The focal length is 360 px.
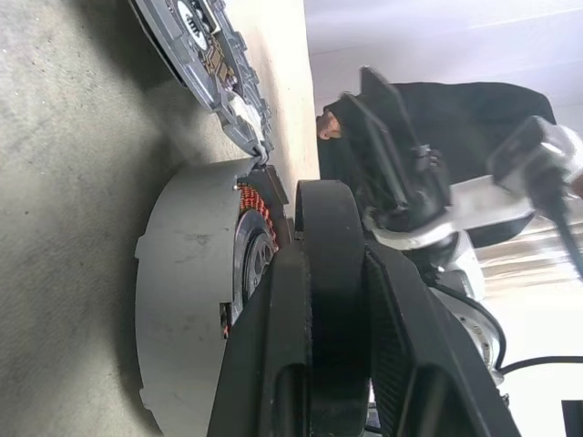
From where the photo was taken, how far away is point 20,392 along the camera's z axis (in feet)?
0.218

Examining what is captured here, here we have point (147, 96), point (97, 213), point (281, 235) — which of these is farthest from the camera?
point (281, 235)

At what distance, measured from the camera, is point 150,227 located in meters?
0.104

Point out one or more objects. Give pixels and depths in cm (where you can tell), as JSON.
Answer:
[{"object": "light-grey round wall", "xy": [182, 309], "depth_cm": 9.4}, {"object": "motor housing", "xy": [258, 208]}]

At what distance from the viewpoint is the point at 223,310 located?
0.307 ft

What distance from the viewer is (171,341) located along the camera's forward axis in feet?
0.306

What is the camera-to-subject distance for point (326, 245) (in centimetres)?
8.3

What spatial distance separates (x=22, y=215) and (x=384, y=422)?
8.0cm

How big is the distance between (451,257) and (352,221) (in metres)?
0.221

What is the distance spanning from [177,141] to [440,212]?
183 mm

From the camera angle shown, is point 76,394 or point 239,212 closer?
point 76,394

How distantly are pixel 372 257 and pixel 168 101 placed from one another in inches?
3.84

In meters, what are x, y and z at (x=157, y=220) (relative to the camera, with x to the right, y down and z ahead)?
(-0.040, 0.000, 0.105)

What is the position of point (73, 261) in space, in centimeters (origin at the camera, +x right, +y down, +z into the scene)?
(-5.0, 1.0, 8.1)

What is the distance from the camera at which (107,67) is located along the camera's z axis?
0.098 meters

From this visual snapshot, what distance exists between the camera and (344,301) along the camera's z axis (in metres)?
0.075

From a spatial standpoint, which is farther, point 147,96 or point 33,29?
point 147,96

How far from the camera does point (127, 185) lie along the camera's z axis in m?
0.101
